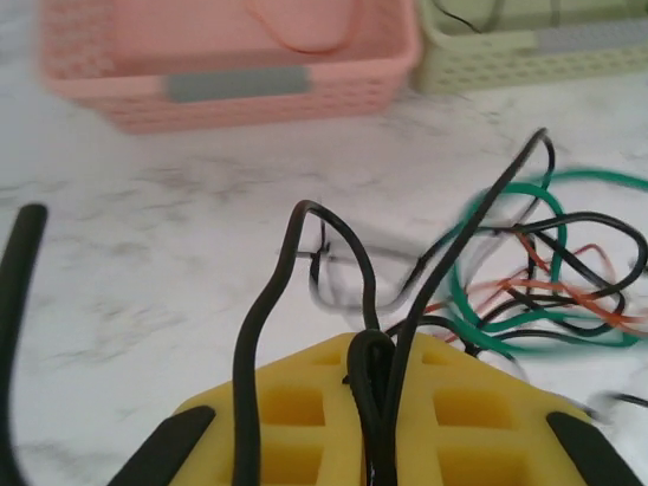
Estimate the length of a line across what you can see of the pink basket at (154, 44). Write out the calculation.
Actual size ≈ 20.8 cm
Edge pixels: (41, 33), (416, 33)
Size in pixels = 416 - 41 = 375 px
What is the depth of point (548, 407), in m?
0.07
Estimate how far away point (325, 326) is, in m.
0.30
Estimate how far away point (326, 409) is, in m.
0.07
